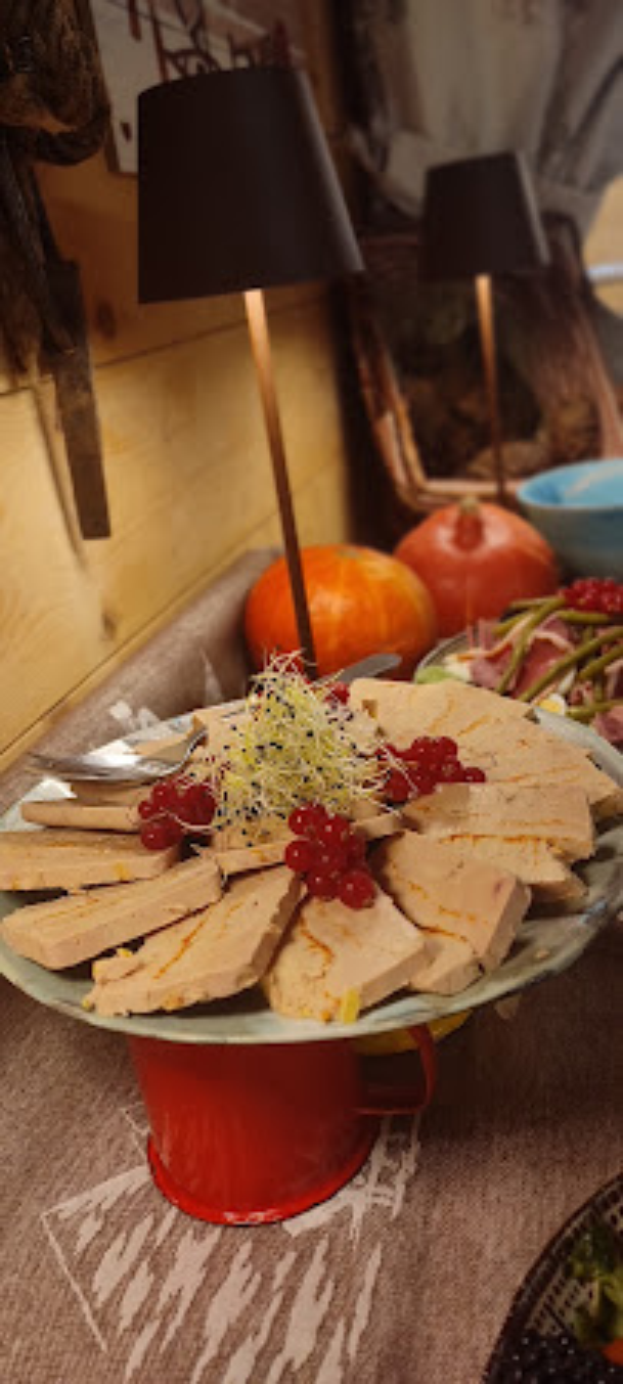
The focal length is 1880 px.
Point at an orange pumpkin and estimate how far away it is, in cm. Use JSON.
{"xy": [342, 609], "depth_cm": 125.1}
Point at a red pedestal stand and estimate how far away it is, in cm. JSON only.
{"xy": [259, 1124], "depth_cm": 75.2}
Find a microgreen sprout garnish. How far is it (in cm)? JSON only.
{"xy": [293, 753], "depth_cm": 78.0}
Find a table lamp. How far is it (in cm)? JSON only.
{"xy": [243, 219], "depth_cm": 97.8}
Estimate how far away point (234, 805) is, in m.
0.777
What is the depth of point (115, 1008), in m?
0.693
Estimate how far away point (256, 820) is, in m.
0.772
